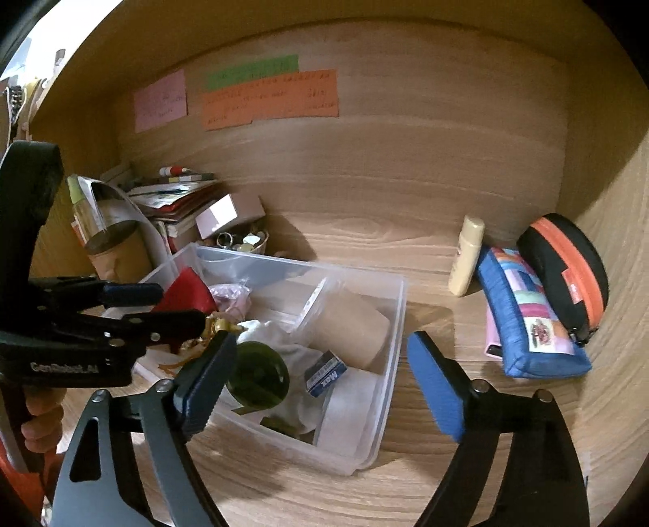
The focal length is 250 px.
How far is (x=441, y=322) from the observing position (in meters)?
0.257

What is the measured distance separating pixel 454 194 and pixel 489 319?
15.7cm

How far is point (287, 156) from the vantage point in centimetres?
30.6

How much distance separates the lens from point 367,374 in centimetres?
14.8

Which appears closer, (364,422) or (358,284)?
(364,422)

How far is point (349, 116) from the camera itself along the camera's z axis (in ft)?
0.850

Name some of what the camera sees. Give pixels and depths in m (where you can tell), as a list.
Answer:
- green bottle [257,373]: 0.128 m
- blue patchwork pouch [527,316]: 0.167 m
- clear plastic container [400,308]
- black-and-orange case [568,268]
- cream bottle [466,256]: 0.258 m

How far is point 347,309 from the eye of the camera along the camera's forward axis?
18.8cm

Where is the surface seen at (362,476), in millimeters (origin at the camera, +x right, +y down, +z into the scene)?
(30, 149, 133)

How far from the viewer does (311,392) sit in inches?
5.12

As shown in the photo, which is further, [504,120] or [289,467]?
[504,120]

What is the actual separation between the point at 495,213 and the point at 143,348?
375 millimetres

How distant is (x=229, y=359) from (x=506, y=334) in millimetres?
218

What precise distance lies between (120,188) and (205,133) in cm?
20.7

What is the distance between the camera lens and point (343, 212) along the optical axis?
0.330 meters

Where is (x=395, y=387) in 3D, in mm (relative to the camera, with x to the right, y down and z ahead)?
(66, 104, 198)

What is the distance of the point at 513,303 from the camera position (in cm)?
18.5

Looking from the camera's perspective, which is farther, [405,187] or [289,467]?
[405,187]
